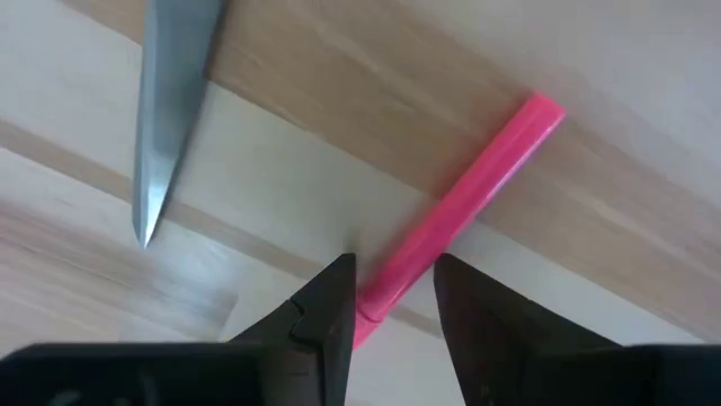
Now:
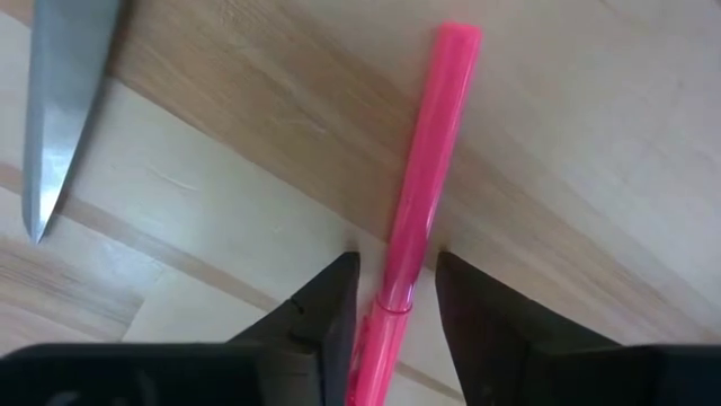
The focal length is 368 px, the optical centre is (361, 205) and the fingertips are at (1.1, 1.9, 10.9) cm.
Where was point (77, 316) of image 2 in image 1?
[177, 316]
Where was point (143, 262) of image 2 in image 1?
[238, 261]
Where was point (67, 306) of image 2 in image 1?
[168, 307]
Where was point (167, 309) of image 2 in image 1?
[259, 306]
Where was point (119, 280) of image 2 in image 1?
[216, 280]
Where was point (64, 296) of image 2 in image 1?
[167, 298]
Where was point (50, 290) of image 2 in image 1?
[155, 293]
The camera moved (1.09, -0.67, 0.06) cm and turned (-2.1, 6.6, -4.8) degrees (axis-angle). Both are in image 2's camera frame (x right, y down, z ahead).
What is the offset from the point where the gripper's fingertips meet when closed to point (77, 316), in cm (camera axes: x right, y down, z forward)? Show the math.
In image 1: (177, 316)
Lens distortion: small
With the camera's turn undone = (177, 316) rotated by (2.1, -6.6, 4.8) degrees = (114, 290)
Parallax in x = 114 − 77 = 37 px
Pixels from centre = 114 − 361 = -247 px
Depth = (focal length × move right − pixels from centre × move ahead) / parallax = (368 × 1.09 − (-247) × 0.06) / 37 = (401.12 − (-14.82)) / 37 = 415.94 / 37 = 11.2 cm
Right of the camera ≈ -8.8 cm
Down from the camera ≈ 3.4 cm
Offset = (right, down, depth) − fingertips = (-8.8, 3.4, 11.2) − (1.1, 1.9, 10.9) = (-9.9, 1.5, 0.3) cm
Between the fingers? no
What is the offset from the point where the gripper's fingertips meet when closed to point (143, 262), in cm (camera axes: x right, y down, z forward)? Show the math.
In image 1: (238, 261)
Lens distortion: small
With the camera's turn undone = (238, 261) rotated by (2.1, -6.6, 4.8) degrees = (186, 237)
Parallax in x = 186 − 143 = 43 px
Pixels from centre = 186 − 361 = -175 px
Depth = (focal length × move right − pixels from centre × move ahead) / parallax = (368 × 1.09 − (-175) × 0.06) / 43 = (401.12 − (-10.5)) / 43 = 411.62 / 43 = 9.6 cm
Right of the camera = (x − centre x) × depth / focal length = (143 − 361) × 9.6 / 368 = -5.7 cm
Down from the camera = (y − centre y) × depth / focal length = (262 − 205) × 9.6 / 368 = 1.5 cm
Offset = (right, down, depth) − fingertips = (-5.7, 1.5, 9.6) − (1.1, 1.9, 10.9) = (-6.8, -0.4, -1.3) cm
Between the fingers? no
